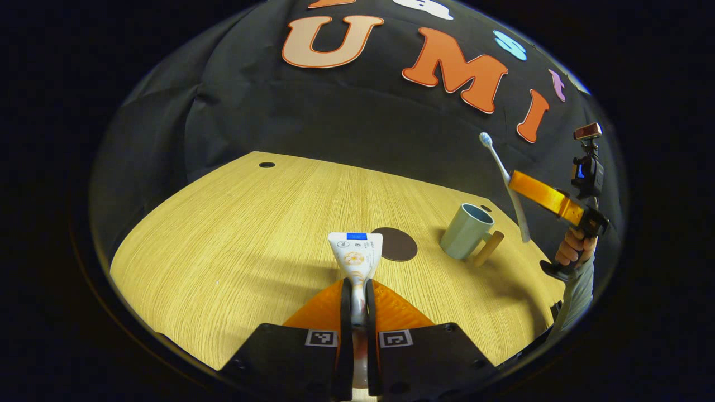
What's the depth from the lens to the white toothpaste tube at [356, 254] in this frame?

5.2in

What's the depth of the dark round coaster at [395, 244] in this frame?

14.5in

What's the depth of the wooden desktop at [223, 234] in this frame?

10.6in

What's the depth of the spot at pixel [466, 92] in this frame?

18.7in

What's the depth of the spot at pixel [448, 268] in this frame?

12.9in

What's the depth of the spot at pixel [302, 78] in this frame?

19.4in

